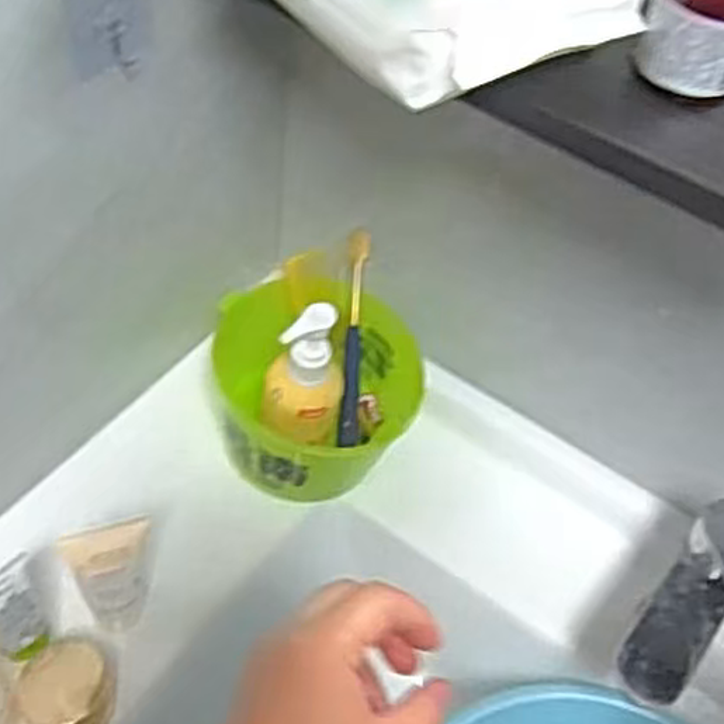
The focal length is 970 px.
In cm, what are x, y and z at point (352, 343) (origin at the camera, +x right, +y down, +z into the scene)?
(-0.7, -1.4, 70.6)

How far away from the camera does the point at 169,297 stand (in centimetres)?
70.4

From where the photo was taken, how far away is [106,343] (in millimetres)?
670

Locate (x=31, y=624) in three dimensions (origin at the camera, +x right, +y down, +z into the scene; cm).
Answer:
(-19.2, 15.1, 58.0)

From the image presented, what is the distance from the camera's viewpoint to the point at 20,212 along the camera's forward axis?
0.52 meters

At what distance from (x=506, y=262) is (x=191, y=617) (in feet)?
1.07

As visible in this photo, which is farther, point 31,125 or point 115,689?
point 115,689

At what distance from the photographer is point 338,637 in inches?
15.13

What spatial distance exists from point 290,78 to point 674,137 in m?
0.34

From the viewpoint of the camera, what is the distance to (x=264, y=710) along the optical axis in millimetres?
371

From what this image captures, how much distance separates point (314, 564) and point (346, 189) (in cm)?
27.6

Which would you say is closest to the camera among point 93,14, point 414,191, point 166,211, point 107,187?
point 93,14

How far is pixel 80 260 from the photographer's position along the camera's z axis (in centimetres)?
59.0

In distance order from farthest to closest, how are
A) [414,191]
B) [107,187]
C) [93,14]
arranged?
[414,191] → [107,187] → [93,14]

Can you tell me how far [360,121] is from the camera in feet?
2.27

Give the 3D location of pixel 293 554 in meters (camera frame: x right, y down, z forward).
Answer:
(-0.048, 0.133, 0.692)

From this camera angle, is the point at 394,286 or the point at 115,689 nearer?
the point at 115,689

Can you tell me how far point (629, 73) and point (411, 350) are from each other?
311 mm

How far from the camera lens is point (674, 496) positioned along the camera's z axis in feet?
2.21

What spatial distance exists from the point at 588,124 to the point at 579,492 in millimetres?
360

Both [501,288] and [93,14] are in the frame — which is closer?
[93,14]

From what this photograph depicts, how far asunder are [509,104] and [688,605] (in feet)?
1.08

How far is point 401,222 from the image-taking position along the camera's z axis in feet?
2.38
